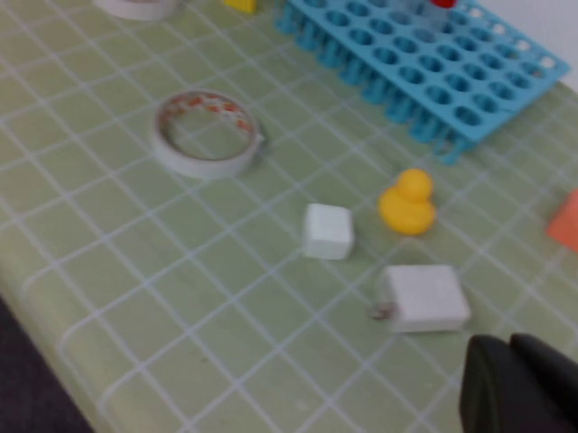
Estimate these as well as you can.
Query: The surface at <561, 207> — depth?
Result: approx. 544 millimeters
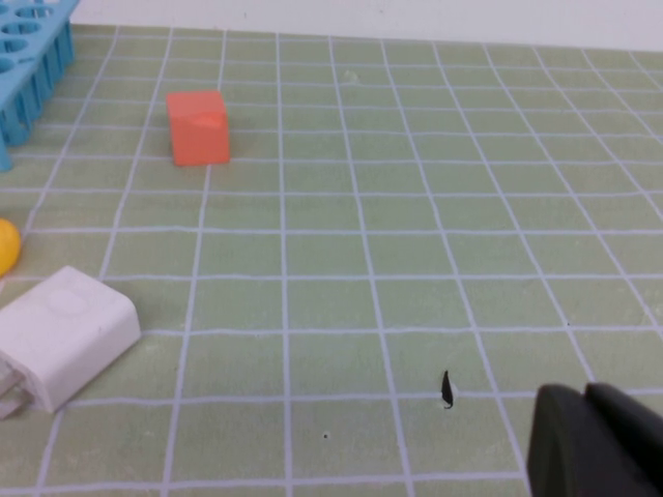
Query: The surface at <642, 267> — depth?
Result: approx. 388 millimeters
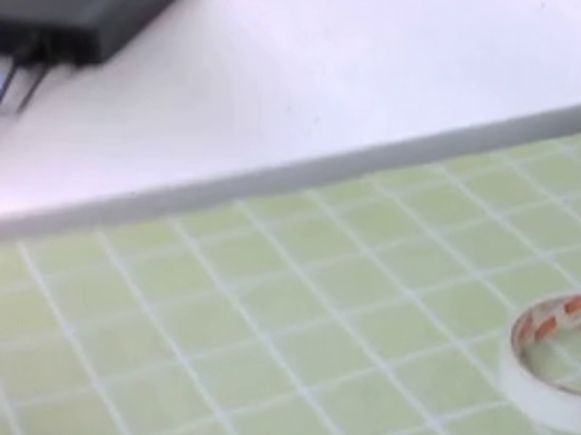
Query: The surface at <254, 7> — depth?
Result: approx. 1009 millimeters
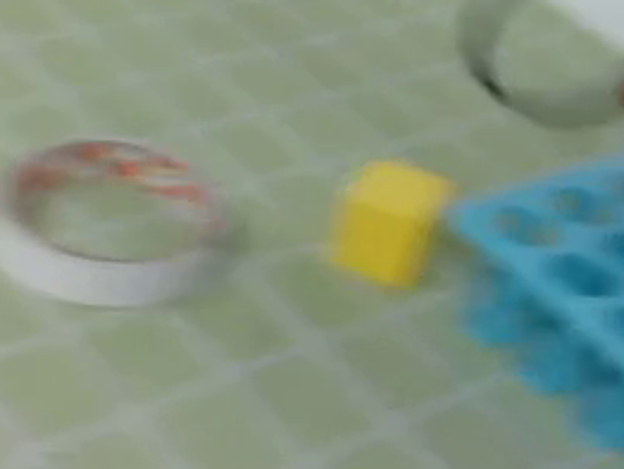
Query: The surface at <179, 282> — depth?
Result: approx. 567 millimeters
